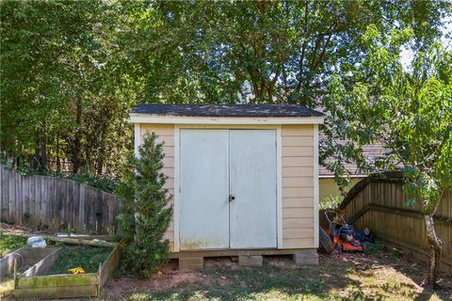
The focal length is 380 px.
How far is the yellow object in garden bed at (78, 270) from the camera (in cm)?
478.9
